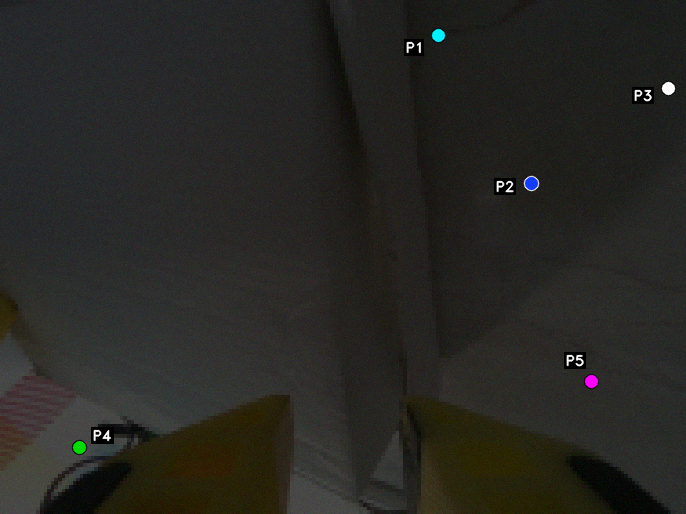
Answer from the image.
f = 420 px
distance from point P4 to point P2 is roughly 81 centimeters
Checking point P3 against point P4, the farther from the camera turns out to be point P4.
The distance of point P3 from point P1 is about 4 centimeters.
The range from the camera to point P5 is 13 centimeters.
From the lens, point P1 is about 9 centimeters away.
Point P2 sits 10 centimeters from the camera.
